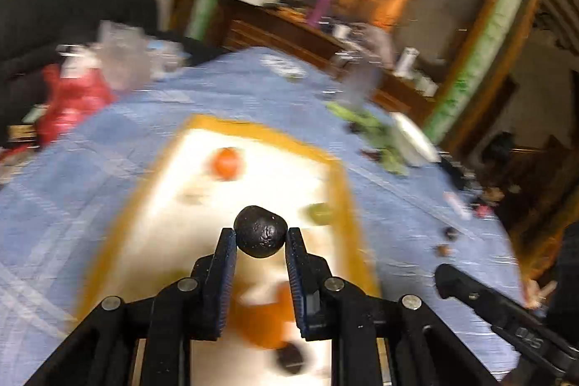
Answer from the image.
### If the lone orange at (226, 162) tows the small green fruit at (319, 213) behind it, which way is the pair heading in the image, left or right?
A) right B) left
B)

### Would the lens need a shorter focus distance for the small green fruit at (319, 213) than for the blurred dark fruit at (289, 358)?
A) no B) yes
A)

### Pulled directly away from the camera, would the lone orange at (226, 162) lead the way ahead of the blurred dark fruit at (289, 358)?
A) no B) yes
B)

